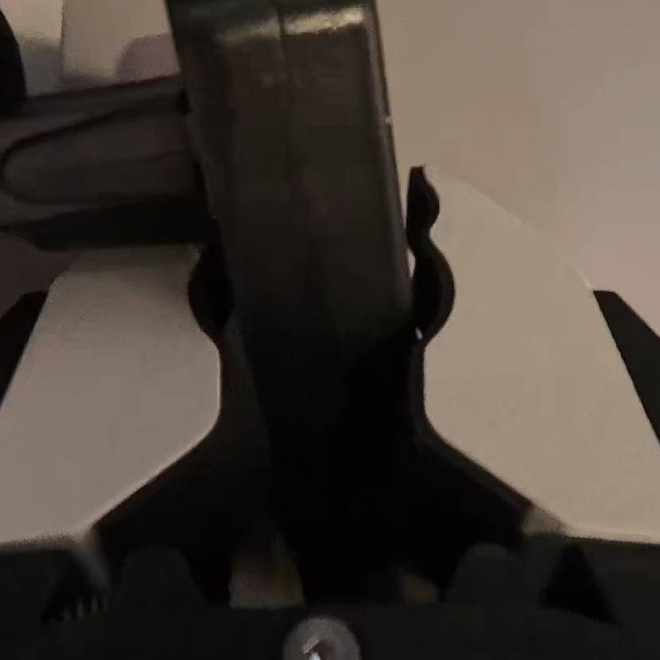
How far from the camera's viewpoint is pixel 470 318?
0.09 meters

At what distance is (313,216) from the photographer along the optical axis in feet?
0.26

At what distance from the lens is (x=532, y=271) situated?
98 millimetres

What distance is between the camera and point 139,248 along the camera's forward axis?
3.98 inches

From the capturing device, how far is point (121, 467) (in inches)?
2.89

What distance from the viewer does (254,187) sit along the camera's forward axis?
0.07 metres

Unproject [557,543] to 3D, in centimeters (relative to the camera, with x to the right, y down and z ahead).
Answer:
(2.2, 1.9, 6.8)

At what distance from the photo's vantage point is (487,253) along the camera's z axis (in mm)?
102

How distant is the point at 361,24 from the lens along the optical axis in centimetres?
6.7

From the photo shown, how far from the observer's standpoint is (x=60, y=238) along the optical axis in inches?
3.69
